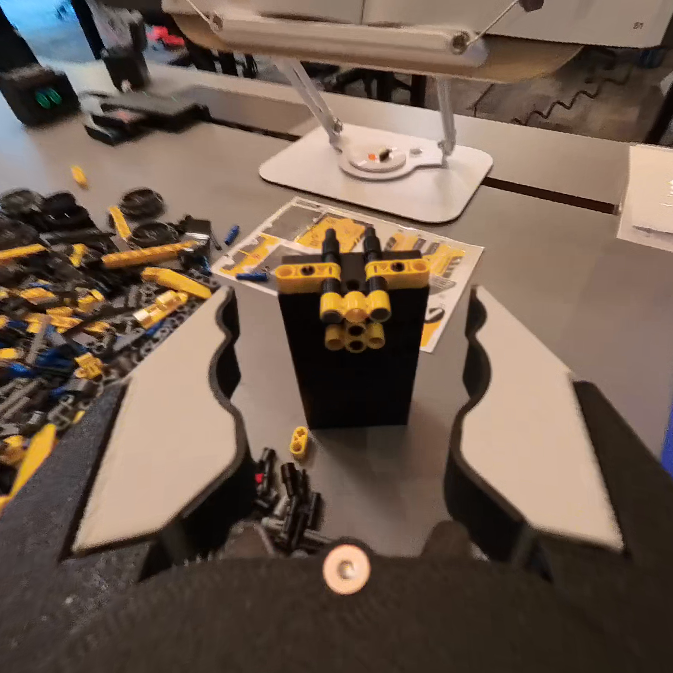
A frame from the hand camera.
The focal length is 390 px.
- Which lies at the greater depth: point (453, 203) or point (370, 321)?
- point (453, 203)
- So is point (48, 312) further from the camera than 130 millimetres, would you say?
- yes
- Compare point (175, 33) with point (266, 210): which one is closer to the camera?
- point (266, 210)
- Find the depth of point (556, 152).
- 428 millimetres
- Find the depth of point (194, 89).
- 624 millimetres
